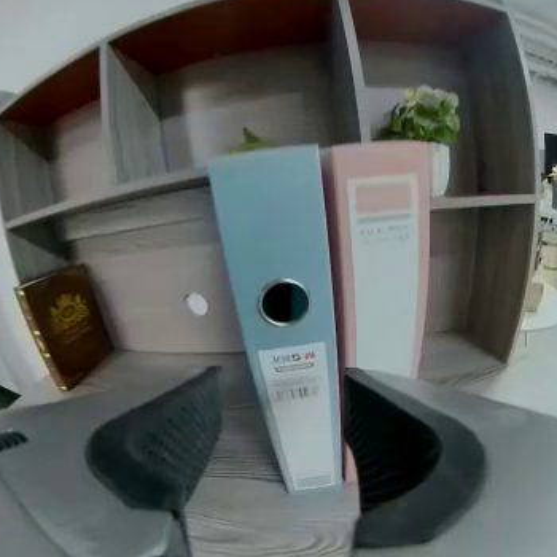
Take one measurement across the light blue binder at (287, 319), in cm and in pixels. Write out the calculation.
Actual span ≈ 5.5 cm
Edge pixels: (241, 325), (333, 315)
Apparent span = sqrt((333 - 241)^2 + (325 - 315)^2) = 93 px
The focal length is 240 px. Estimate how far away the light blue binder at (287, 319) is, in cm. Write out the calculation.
Distance from the camera = focal length * actual span / apparent span = 240 * 5.5 / 93 = 14.2 cm
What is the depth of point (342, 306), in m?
0.145
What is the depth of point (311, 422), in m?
0.167
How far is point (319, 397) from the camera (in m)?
0.159
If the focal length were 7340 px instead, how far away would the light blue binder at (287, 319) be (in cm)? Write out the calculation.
Distance from the camera = focal length * actual span / apparent span = 7340 * 5.5 / 93 = 434.1 cm
